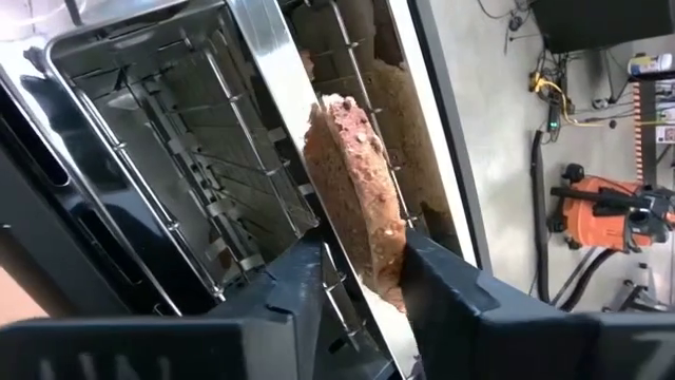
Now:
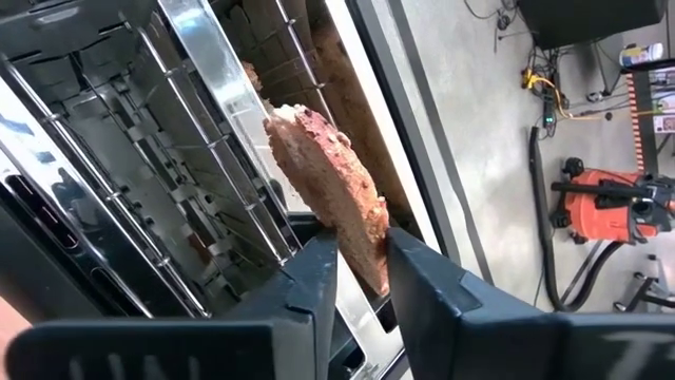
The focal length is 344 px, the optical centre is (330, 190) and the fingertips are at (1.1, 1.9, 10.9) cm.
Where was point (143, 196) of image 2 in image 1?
[179, 209]
